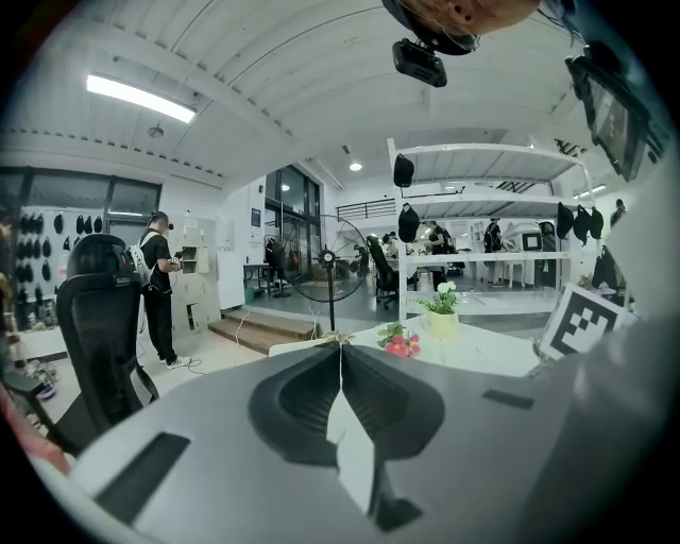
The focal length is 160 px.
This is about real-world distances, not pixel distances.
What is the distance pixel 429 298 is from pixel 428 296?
37 mm

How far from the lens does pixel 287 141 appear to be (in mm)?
1834

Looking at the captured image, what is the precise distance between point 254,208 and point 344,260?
10.911ft

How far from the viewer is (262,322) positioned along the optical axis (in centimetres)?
212.3

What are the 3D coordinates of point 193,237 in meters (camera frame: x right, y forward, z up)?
(-2.299, 1.960, 0.509)

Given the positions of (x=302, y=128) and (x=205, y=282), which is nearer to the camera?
(x=302, y=128)

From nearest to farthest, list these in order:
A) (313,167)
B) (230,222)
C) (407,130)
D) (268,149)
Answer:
(407,130) → (268,149) → (230,222) → (313,167)

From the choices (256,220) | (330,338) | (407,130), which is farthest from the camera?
(256,220)

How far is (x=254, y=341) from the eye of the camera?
1.75 metres

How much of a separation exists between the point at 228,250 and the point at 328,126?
2.74 meters

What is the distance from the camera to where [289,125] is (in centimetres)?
166.2

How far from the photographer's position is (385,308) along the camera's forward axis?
2207mm

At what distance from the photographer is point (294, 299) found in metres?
3.13

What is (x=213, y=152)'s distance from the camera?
5.929ft

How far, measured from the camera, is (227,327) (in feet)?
6.78

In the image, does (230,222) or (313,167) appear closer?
(230,222)

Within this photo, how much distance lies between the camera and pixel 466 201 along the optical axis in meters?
0.91

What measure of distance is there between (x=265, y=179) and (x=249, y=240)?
183.8 centimetres

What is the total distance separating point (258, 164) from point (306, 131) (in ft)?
3.44

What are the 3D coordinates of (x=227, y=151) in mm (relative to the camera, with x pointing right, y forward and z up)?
(-1803, 1888, 1898)

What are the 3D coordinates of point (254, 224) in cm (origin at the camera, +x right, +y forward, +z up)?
(-209.5, 353.5, 110.0)

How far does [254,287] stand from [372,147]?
5.75m

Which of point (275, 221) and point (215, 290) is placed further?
point (275, 221)
